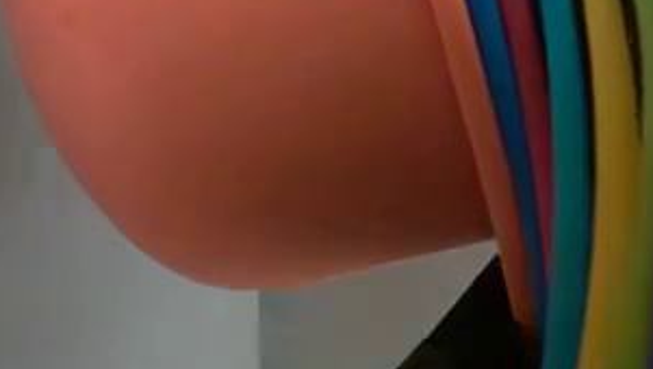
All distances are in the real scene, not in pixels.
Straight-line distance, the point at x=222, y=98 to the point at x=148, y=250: 1.0 inches.
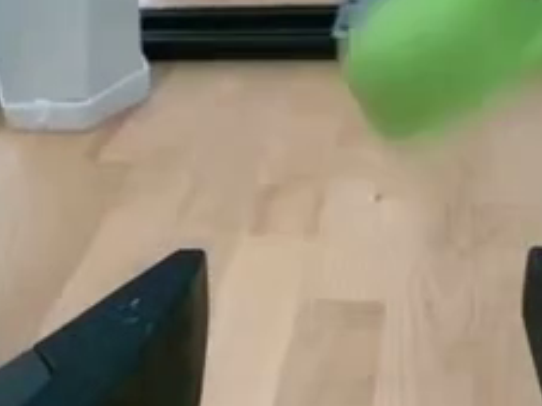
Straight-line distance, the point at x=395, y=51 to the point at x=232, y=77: 17.6 inches.
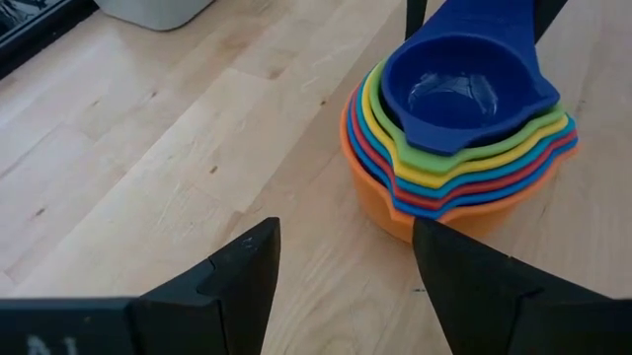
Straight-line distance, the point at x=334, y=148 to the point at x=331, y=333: 4.0 inches.
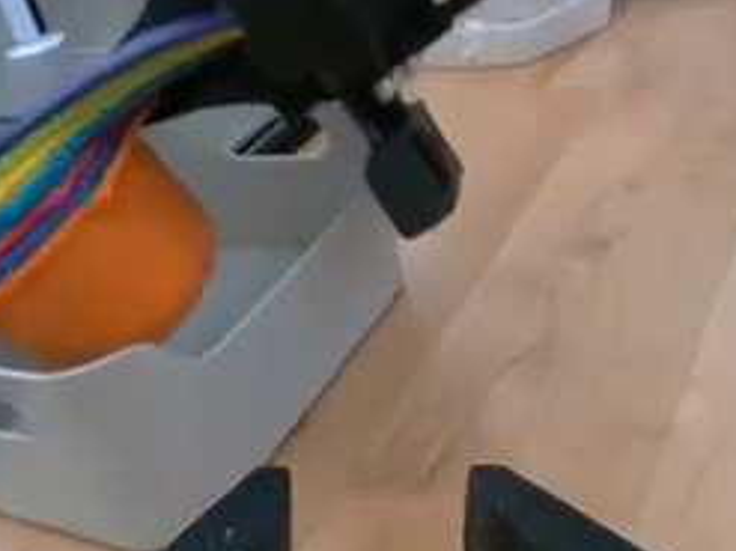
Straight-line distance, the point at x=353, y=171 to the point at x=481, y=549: 12.2 inches.
